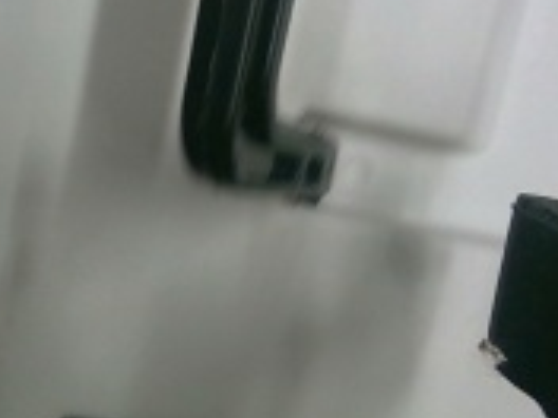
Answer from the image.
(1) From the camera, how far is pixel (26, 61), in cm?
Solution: 14.5
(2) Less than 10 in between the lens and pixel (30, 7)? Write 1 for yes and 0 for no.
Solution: 1
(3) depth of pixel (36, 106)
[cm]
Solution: 14.3
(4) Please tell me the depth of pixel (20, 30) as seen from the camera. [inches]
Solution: 5.7
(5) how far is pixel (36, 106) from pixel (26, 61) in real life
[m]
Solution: 0.011
